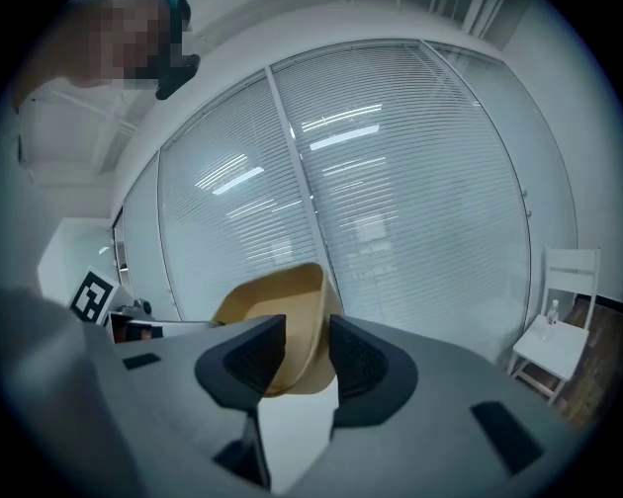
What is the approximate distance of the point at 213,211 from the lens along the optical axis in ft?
2.270

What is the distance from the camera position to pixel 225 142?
654 mm

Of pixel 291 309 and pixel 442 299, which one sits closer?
pixel 291 309

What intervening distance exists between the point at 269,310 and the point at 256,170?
670 millimetres

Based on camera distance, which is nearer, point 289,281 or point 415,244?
point 289,281

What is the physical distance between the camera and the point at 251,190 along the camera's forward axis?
63.5 centimetres

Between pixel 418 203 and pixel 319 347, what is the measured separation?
2.004 feet

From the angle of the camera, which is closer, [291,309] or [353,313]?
[291,309]

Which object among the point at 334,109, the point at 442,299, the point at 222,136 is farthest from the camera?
the point at 222,136

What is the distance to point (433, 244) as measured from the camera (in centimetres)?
47.9

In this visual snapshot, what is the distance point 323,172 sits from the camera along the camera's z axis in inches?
22.15

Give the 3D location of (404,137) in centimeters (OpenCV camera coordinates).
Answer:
(38.3, -45.6, 46.7)

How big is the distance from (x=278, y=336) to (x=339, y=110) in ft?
2.697

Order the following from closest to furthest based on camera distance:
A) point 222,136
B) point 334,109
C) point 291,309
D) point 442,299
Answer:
point 291,309
point 442,299
point 334,109
point 222,136

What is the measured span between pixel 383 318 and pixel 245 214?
0.750 meters

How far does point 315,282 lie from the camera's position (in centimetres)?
14.8

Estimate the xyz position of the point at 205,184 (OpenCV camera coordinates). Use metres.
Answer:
(-0.597, -0.363, 0.697)

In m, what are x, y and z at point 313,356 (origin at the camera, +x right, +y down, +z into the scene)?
(0.002, 0.071, 0.087)

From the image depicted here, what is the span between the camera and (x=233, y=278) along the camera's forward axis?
68.8 cm

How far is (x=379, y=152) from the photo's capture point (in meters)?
0.502

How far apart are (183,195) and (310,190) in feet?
2.723

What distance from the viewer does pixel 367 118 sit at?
49.7 centimetres

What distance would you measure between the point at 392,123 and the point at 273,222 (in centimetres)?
67.5
